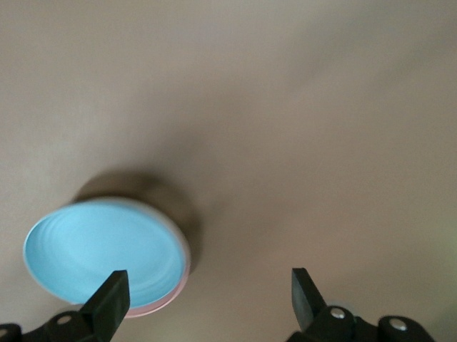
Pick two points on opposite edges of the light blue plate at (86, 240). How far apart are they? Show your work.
True size: about 18.7 cm
Edges: (24, 245), (185, 259)
Size in the image = sqrt((185 - 24)^2 + (259 - 245)^2) = 162 px
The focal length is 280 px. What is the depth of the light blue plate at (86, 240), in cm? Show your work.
Distance from the camera = focal length * true size / size in the image = 280 * 18.7 / 162 = 32.3 cm
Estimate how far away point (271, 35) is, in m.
0.29
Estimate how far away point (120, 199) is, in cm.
32.8
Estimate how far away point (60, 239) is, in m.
0.34
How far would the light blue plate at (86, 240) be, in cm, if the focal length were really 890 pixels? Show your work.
Distance from the camera = focal length * true size / size in the image = 890 * 18.7 / 162 = 102.7 cm
